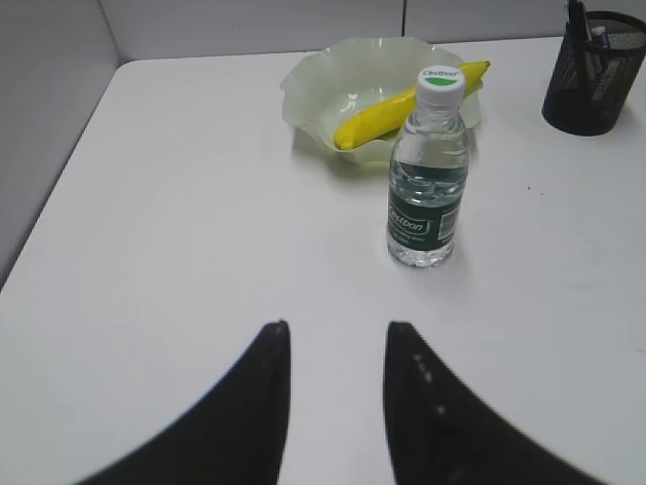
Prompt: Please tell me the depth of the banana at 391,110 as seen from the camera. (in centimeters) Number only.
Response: 53.4

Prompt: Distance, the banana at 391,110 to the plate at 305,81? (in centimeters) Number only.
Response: 11.0

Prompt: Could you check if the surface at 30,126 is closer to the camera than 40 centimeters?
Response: no

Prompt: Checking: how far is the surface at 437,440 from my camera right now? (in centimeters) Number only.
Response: 7.4

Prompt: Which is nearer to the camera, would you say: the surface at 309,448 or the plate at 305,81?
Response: surface at 309,448

